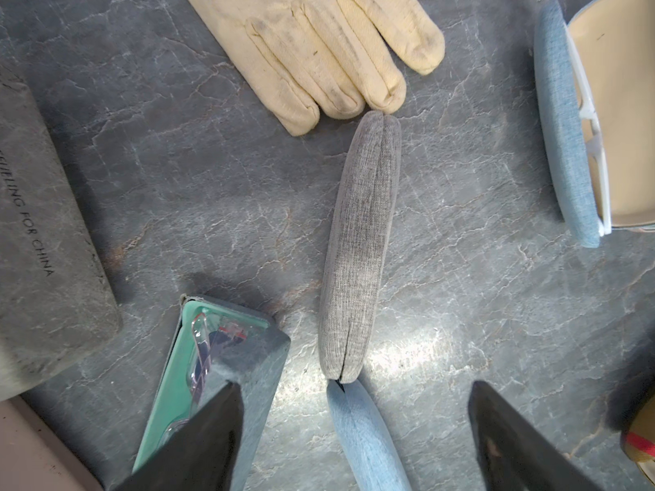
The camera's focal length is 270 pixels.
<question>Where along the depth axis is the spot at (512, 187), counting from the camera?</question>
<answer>21.4 cm, roughly.</answer>
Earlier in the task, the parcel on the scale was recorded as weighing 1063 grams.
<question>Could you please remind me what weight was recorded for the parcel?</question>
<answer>1063 grams</answer>
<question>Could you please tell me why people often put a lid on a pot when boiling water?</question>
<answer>A lid traps heat, so the water boils sooner and uses less energy.</answer>
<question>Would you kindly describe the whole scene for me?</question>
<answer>Several items are spread over a grey, veined surface, with a long grey fabric-covered case in the middle and a blue one just below it. A cream glove lies at the top, an open container with a teal interior is at the lower left, and a blue item with a beige interior is at the upper right. Two dark gripper fingers show at the bottom of the view.</answer>
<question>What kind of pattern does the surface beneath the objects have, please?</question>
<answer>Grey with pale, marble-like veins</answer>
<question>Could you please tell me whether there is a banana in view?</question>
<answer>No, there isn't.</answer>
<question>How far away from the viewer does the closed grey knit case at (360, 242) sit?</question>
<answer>Roughly 15.3 cm.</answer>
